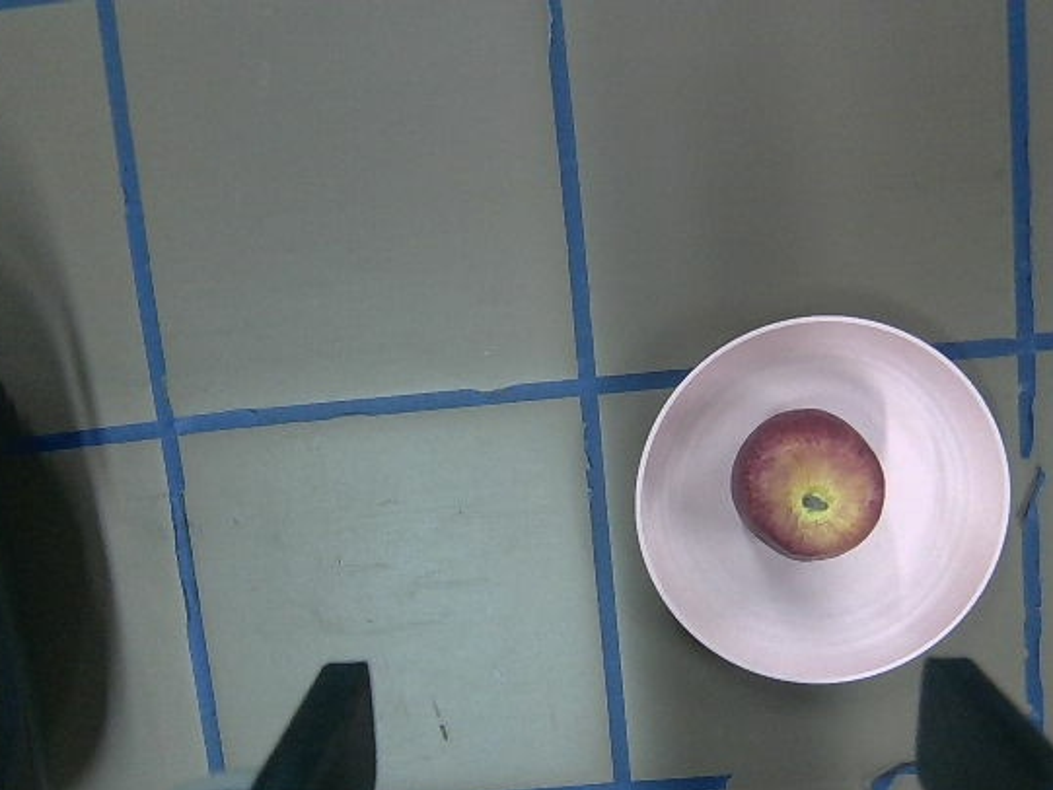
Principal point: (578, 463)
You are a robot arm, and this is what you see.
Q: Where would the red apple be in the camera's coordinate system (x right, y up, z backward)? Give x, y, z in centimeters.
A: (11.0, -1.0, -43.8)
